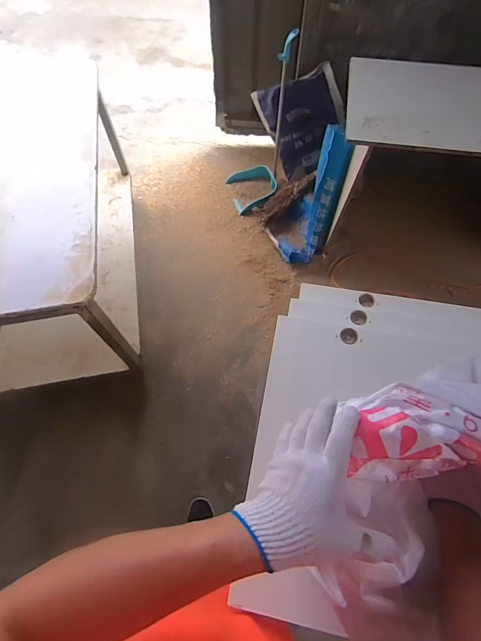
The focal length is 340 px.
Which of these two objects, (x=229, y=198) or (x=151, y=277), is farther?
(x=229, y=198)

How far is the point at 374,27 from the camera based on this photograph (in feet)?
5.14

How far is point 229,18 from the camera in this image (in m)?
1.83

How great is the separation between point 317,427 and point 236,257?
1718mm

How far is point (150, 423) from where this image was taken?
1.57m

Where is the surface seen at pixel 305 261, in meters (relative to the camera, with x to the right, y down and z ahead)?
(0.373, -0.337, 1.964)

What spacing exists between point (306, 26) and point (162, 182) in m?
1.20

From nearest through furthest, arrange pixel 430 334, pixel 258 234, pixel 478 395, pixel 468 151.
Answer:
pixel 478 395
pixel 430 334
pixel 468 151
pixel 258 234

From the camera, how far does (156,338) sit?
175.3cm

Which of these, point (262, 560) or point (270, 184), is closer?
point (262, 560)

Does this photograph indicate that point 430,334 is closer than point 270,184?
Yes

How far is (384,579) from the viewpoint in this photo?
404 mm

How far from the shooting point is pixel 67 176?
3.802 feet

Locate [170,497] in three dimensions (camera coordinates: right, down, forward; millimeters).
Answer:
(-296, 752, 1461)

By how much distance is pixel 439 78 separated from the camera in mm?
1435

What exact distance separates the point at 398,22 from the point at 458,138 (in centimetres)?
73.1

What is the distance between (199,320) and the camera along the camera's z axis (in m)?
1.82

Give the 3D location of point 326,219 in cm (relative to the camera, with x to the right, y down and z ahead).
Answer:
(44.7, -52.7, 179.7)

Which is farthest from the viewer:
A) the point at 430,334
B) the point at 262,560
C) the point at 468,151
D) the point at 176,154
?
the point at 176,154

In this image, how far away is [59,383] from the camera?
1550 mm

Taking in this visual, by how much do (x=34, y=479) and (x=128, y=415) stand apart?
0.47 m

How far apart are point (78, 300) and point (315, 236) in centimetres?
131.3

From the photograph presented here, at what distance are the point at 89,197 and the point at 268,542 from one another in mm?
1119
